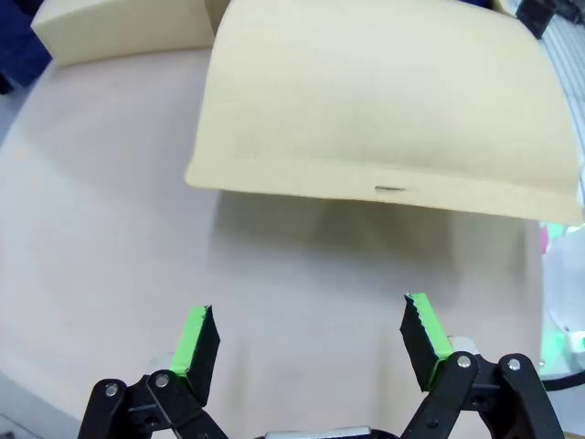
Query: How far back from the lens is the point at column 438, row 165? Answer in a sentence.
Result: The distance from the camera to the point at column 438, row 165 comes out to 16.9 cm.
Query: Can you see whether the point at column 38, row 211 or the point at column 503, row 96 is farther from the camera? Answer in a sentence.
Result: When the point at column 38, row 211 and the point at column 503, row 96 are compared by camera distance, the farther is the point at column 38, row 211.
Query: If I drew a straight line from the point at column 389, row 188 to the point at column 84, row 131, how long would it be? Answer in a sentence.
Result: The distance separating the point at column 389, row 188 and the point at column 84, row 131 is roughly 30.8 cm.
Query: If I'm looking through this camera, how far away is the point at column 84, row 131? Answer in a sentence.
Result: The distance from the camera to the point at column 84, row 131 is 29.3 cm.
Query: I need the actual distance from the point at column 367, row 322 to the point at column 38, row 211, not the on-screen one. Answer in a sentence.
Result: A straight line from the point at column 367, row 322 to the point at column 38, row 211 would be 32.0 cm long.
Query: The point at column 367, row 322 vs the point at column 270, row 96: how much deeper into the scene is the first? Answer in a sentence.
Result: The depth gap between the point at column 270, row 96 and the farther point at column 367, row 322 is 3.2 cm.
